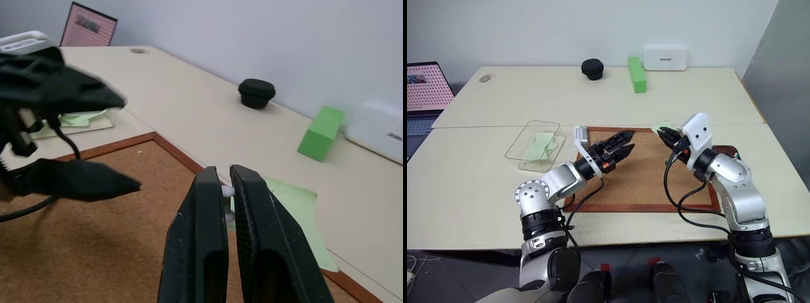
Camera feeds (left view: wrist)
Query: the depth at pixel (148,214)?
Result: ~25.1 cm
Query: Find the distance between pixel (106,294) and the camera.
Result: ~18.0 cm
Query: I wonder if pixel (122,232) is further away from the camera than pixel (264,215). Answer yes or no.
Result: Yes
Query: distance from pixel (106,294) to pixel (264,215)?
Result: ~16.8 cm
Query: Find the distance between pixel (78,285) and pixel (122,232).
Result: ~5.6 cm
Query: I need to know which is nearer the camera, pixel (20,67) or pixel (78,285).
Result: Pixel (20,67)
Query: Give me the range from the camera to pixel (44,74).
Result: ~13.3 cm
